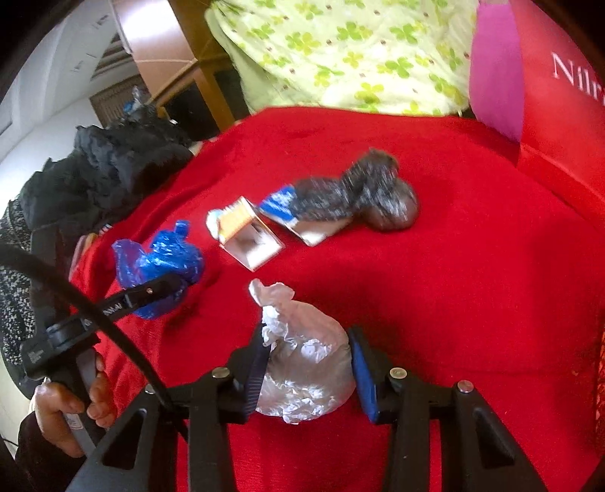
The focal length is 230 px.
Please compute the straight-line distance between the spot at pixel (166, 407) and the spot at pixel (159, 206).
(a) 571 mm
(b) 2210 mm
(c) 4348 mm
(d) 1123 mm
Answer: (a)
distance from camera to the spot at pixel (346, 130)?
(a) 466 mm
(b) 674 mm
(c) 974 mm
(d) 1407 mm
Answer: (a)
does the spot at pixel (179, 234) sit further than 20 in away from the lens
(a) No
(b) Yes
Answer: (a)
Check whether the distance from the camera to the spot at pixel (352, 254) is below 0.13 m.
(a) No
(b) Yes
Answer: (a)
